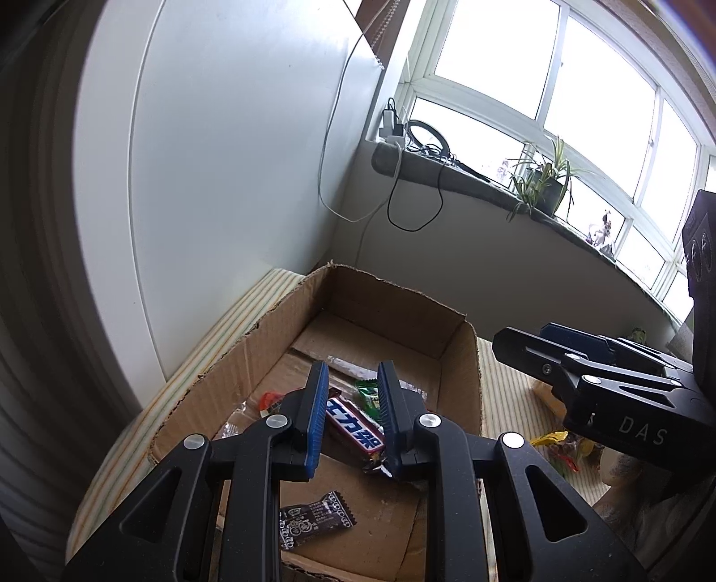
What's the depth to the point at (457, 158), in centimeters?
Measured from the camera, the point at (457, 158) is 120.8 cm away.

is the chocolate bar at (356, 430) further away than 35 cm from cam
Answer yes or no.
No

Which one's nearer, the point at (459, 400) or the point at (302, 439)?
Comparing how far the point at (459, 400) and the point at (302, 439) are from the camera, the nearer is the point at (302, 439).

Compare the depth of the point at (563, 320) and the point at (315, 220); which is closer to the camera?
Between the point at (563, 320) and the point at (315, 220), the one closer to the camera is the point at (315, 220).

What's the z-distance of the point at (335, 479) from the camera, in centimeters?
The camera depth at the point at (335, 479) is 16.1 cm.

